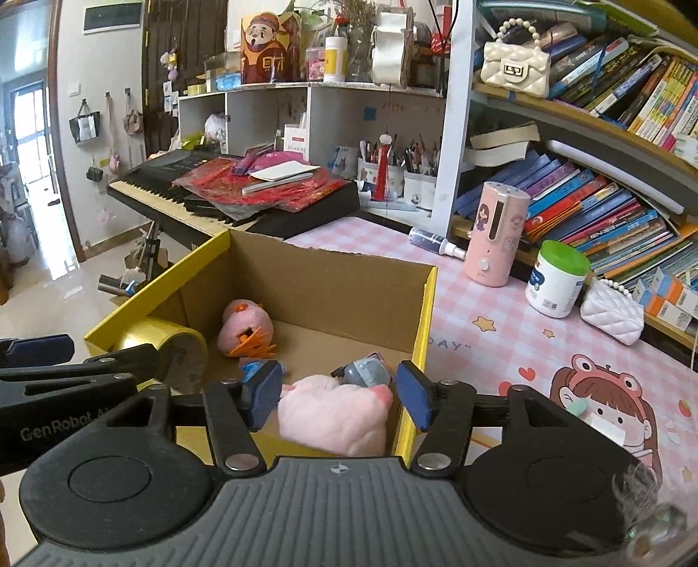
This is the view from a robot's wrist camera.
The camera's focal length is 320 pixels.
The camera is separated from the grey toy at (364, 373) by 0.27 meters.
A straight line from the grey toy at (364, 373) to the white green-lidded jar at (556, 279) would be 0.36 meters long.
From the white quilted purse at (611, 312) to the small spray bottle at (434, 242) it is 0.36 meters.
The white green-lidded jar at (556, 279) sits 0.42 meters from the camera.
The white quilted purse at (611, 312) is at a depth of 0.39 meters.
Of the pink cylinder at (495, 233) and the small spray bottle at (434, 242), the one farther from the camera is the small spray bottle.
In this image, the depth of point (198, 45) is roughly 1.27 meters.
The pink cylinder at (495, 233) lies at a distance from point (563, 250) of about 0.13 meters.
